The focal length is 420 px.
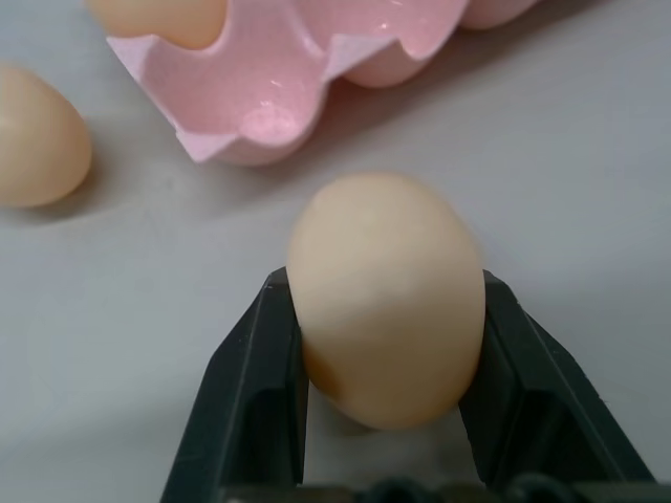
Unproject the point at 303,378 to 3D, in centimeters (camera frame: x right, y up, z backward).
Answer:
(-0.5, -2.2, -7.1)

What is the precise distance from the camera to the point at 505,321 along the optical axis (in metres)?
0.071

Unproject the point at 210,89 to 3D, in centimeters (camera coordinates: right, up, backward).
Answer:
(-3.7, 4.9, -12.2)

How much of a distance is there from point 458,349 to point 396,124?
0.087 metres

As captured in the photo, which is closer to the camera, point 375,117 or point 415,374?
point 415,374

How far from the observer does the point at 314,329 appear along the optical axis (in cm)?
7.0

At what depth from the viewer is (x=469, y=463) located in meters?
0.072

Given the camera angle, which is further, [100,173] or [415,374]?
[100,173]

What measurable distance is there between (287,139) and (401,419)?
70mm

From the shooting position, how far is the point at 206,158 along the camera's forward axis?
88mm

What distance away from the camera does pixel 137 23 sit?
115 mm

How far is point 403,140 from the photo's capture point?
0.421ft

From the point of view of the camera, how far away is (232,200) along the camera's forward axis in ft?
0.400

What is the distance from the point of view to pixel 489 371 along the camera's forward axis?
0.068m

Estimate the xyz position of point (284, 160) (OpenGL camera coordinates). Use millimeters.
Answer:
(-16, 29, -128)

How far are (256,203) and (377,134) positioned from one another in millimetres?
44

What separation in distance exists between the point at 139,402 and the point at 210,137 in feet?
0.204

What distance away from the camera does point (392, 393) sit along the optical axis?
0.068 metres

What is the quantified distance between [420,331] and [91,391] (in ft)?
0.264

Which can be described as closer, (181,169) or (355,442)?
(355,442)

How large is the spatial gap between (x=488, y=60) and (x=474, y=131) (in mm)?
35
